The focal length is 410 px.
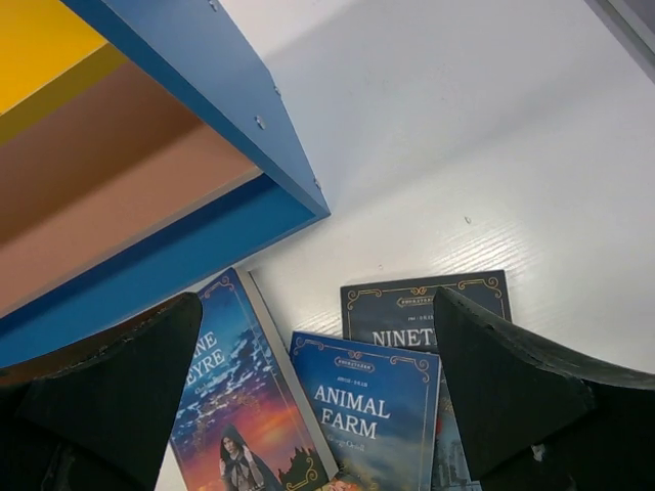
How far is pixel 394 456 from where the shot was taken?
0.322 m

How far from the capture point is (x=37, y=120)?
7.14 inches

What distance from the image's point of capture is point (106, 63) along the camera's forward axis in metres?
0.169

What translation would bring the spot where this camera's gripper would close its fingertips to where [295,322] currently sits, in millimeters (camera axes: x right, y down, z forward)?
(-29, 55, 253)

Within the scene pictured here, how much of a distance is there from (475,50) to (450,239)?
197 mm

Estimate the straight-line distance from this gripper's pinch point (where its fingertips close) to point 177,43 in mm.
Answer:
146

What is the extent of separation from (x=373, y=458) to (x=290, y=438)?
71mm

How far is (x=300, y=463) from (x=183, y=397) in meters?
0.137

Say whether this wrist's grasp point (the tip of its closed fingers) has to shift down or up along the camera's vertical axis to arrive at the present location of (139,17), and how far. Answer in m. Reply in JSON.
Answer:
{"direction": "up", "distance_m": 0.115}

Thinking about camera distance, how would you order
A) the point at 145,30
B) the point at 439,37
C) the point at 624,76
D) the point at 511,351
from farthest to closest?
the point at 439,37
the point at 624,76
the point at 145,30
the point at 511,351

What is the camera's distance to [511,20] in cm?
40.0

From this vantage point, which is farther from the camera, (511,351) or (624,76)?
(624,76)

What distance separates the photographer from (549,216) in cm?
35.4

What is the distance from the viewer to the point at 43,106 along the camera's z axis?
0.579 ft

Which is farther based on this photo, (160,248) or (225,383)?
(160,248)

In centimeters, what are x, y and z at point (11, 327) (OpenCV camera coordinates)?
(-39.7, 9.9, 49.9)

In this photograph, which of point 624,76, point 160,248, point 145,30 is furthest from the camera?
point 160,248

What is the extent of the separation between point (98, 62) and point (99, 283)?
373 mm

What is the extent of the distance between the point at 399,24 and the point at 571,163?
232mm

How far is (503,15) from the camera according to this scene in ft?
1.324

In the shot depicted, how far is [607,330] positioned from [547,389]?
31.9 cm

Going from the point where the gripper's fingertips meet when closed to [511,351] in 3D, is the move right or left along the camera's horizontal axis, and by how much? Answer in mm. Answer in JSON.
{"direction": "right", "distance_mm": 44}

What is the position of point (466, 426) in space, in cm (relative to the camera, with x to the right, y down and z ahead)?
(3.9, 5.1, 11.4)

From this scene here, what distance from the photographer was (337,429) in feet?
1.143

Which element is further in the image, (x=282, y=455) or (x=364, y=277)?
(x=364, y=277)

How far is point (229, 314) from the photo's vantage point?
1.266 ft

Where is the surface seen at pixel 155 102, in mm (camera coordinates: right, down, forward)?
(-140, -117, 321)
